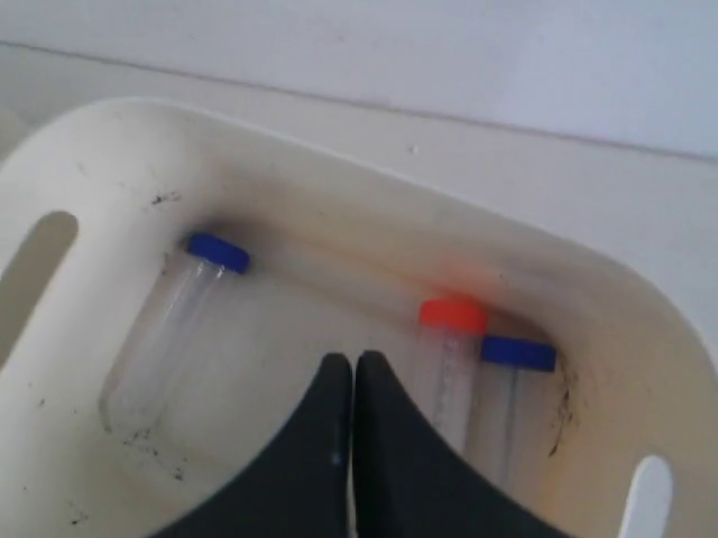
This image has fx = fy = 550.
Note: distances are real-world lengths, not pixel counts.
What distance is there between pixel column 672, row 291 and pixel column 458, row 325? 112 millimeters
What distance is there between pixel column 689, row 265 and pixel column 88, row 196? 295 millimeters
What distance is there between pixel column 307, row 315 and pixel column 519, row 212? 133 millimeters
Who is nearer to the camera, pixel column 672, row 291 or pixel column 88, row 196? pixel column 88, row 196
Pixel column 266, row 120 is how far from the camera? 354 millimeters
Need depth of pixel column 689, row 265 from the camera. 294 millimeters
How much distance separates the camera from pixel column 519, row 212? 314 millimeters
